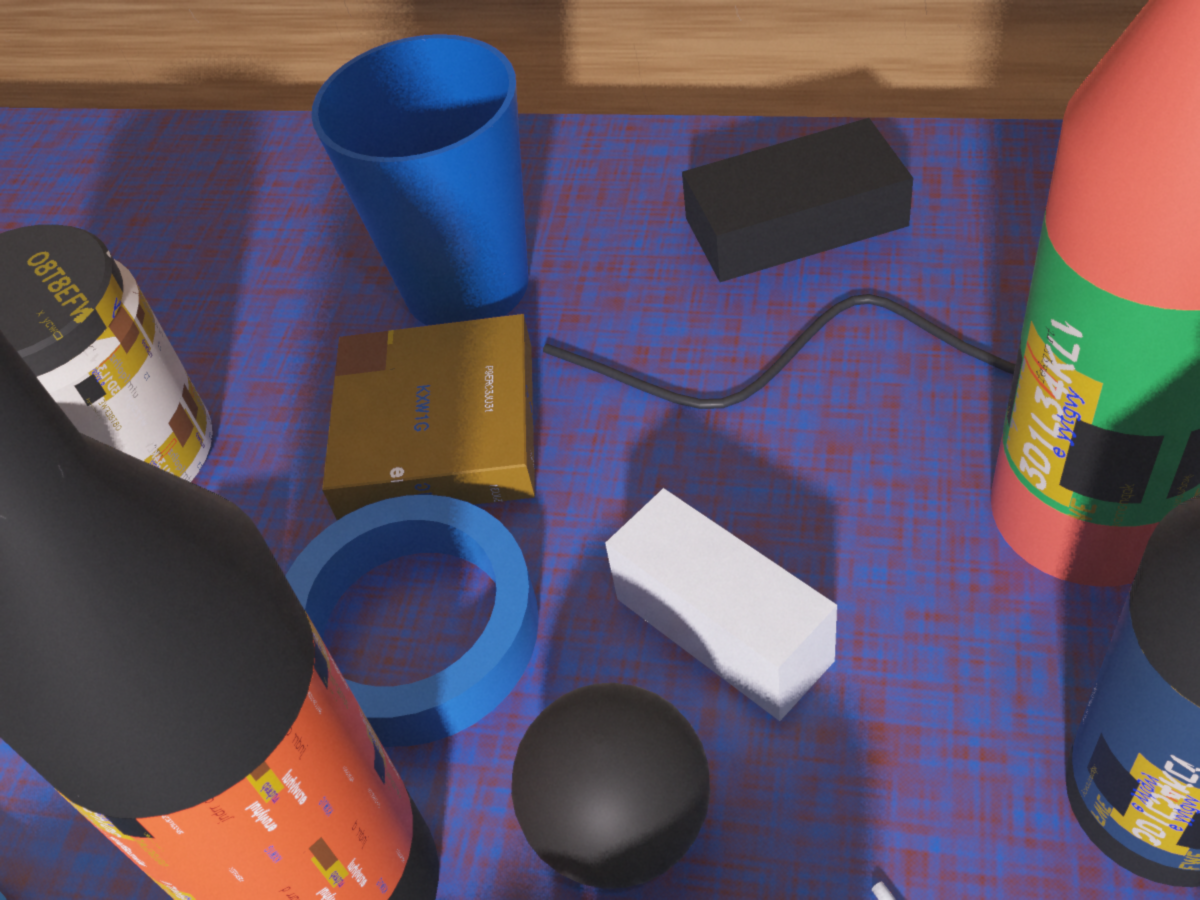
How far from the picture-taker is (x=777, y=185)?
0.612 m

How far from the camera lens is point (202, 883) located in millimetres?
347

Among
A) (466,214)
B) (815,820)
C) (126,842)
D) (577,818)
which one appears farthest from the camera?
(466,214)

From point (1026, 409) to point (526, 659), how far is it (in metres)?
0.208

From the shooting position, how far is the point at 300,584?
507 millimetres

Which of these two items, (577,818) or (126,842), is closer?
(126,842)

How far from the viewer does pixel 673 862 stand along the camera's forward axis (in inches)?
16.25

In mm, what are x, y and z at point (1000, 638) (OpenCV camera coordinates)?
(151, 71, 481)

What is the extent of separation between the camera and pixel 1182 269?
36.3 cm

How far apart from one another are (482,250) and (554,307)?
5.7cm

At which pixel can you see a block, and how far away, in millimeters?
(797, 199), 604 millimeters

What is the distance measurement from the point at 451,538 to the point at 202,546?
0.236 metres

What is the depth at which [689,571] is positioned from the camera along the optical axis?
1.540 ft

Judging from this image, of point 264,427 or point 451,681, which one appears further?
point 264,427

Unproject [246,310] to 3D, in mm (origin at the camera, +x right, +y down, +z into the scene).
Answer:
(-180, -71, 648)

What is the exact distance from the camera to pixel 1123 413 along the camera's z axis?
0.414 metres

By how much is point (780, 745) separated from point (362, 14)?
530 mm

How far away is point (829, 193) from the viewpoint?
0.604 metres
